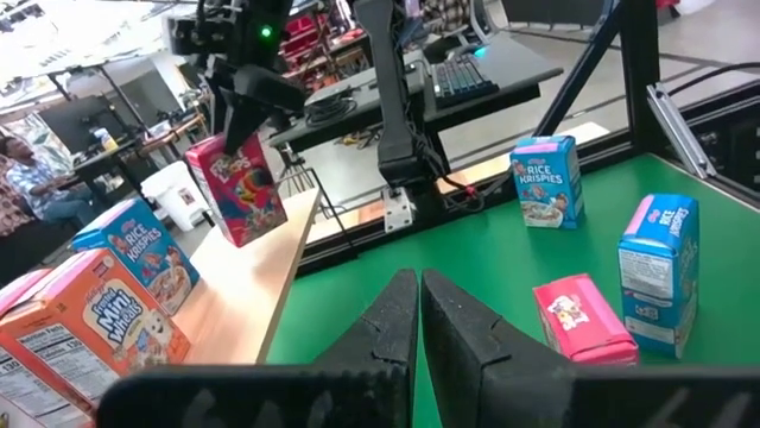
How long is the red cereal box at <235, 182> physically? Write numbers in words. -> thirteen centimetres
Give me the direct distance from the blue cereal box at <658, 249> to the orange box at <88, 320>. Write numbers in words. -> forty-two centimetres
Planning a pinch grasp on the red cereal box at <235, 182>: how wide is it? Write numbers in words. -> eight centimetres
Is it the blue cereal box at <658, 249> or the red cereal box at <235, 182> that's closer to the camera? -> the blue cereal box
